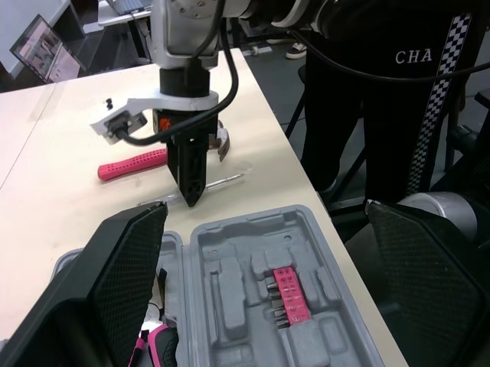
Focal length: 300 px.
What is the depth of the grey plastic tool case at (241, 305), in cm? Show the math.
Actual size ≈ 13.3 cm
Edge pixels: (177, 318), (345, 284)
Size in the image = √((345 − 177)² + (318 − 284)²) = 171 px
Distance from the camera = focal length × actual size / size in the image = 300 × 13.3 / 171 = 23.3 cm
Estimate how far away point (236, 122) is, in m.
0.446
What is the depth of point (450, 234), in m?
0.071
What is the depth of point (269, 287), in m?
0.240
